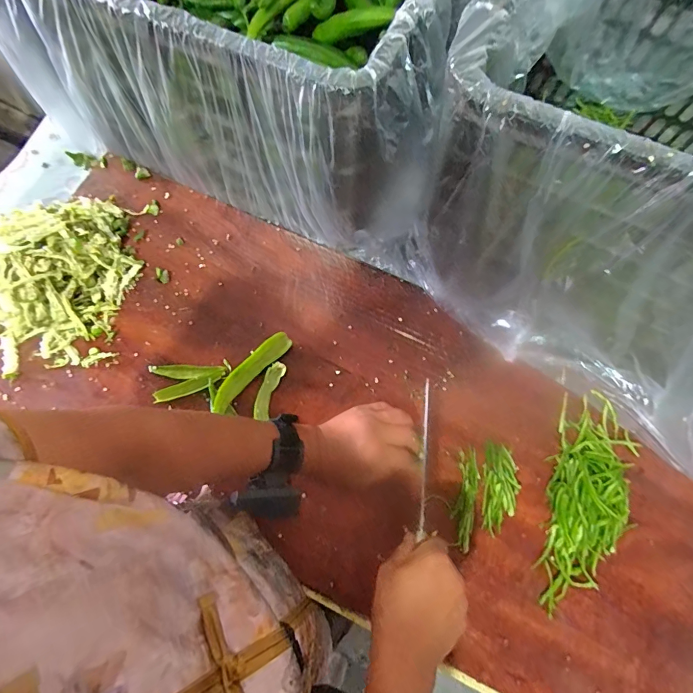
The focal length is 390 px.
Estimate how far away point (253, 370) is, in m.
0.487
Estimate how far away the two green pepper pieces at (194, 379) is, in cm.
49.5
